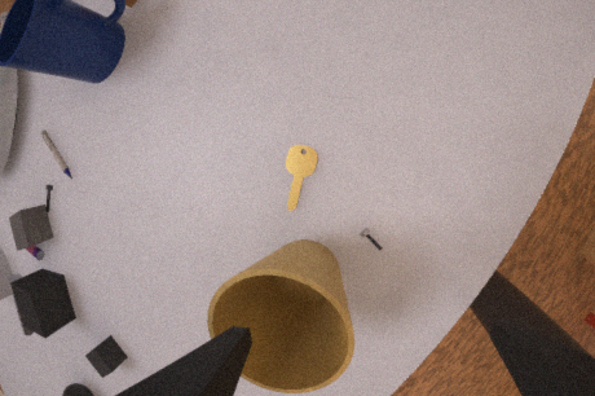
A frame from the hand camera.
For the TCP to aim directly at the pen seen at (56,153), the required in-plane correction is 0.319 m left and 0.083 m up.
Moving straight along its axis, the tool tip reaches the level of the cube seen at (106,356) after 0.106 m.
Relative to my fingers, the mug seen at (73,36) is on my left.
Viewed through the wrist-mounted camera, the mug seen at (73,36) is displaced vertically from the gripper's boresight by 0.168 m up.
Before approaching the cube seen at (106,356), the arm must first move 0.273 m left and 0.139 m down.
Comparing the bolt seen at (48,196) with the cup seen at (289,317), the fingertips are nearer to the cup.
